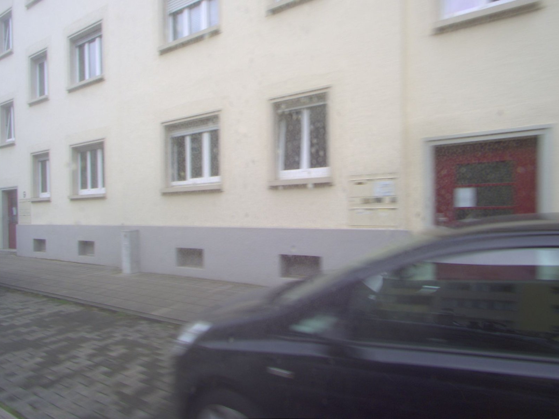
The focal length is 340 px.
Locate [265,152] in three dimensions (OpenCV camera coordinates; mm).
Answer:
(-270, -1023, 6422)

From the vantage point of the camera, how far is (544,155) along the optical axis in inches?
175

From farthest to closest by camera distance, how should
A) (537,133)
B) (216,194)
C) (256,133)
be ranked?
(216,194)
(256,133)
(537,133)

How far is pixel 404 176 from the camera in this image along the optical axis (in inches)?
202

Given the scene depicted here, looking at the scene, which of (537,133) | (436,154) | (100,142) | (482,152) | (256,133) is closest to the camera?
(537,133)

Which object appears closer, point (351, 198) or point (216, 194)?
point (351, 198)

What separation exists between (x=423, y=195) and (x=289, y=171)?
3.39 meters

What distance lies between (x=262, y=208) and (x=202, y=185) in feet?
5.81

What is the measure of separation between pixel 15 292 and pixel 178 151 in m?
4.31

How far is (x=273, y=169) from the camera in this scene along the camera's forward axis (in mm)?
6334

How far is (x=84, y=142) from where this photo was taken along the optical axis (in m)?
9.91

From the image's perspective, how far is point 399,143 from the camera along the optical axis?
517 centimetres

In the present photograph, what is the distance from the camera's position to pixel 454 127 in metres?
4.89

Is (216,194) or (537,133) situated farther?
(216,194)

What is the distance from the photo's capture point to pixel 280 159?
6419mm

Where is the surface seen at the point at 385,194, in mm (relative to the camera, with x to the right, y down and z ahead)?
(1621, -221, 5252)

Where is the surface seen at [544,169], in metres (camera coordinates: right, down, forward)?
(3.43, -0.50, 4.42)

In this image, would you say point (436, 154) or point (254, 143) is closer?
point (436, 154)

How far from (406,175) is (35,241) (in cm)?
1182

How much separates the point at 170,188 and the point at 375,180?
178 inches

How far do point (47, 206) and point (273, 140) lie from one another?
875 cm

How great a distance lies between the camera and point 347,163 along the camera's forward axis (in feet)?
18.3

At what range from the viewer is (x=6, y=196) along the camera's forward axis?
1314 cm
